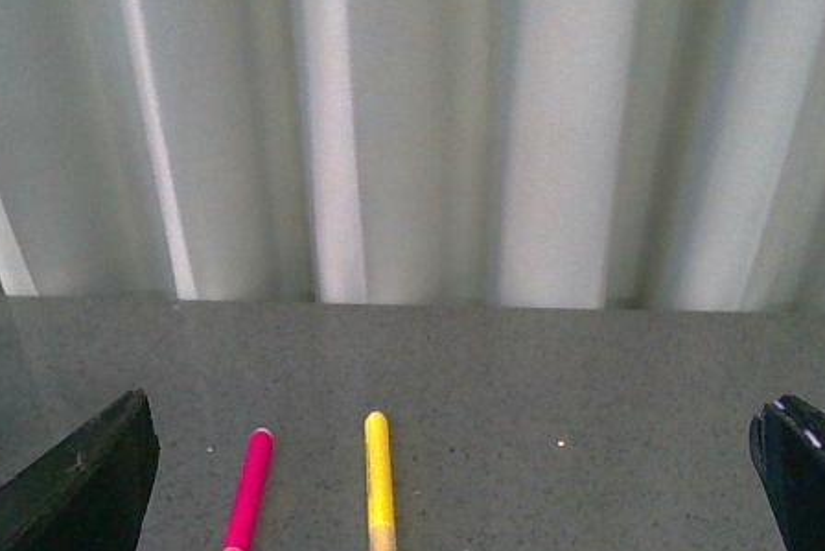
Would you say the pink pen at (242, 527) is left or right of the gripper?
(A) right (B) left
(B)
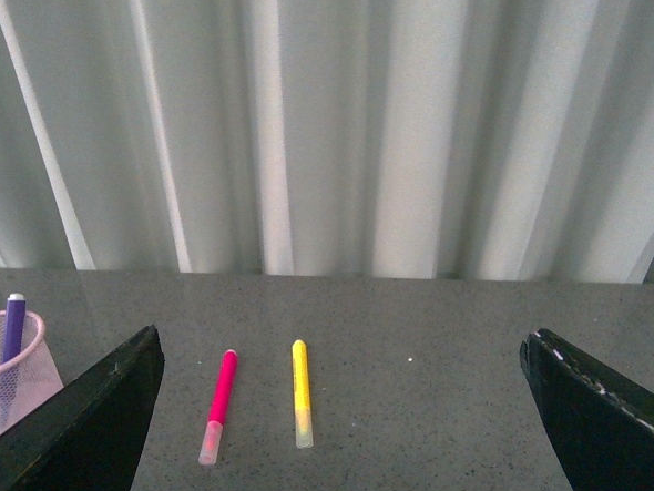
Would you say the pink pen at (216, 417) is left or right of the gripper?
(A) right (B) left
(B)
